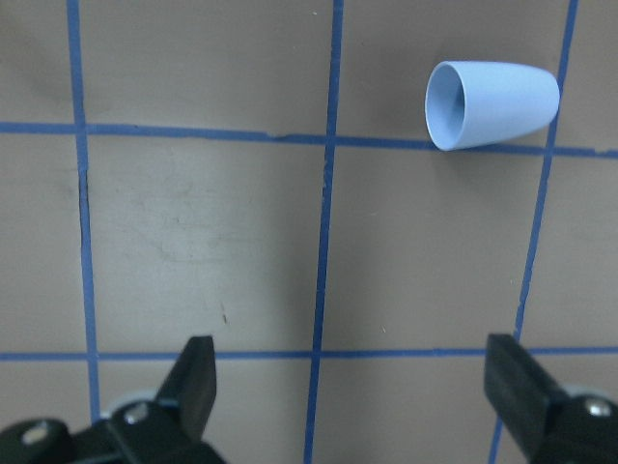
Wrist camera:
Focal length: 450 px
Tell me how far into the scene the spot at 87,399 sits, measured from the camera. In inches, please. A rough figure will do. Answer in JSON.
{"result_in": 18}

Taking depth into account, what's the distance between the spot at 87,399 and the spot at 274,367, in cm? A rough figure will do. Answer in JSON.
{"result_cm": 19}

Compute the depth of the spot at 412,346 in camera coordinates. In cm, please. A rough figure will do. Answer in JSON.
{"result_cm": 50}

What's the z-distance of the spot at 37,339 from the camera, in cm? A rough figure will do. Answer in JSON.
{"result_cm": 42}

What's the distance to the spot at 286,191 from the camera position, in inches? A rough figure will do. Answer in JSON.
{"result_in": 16}

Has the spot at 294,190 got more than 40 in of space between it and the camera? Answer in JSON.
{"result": false}

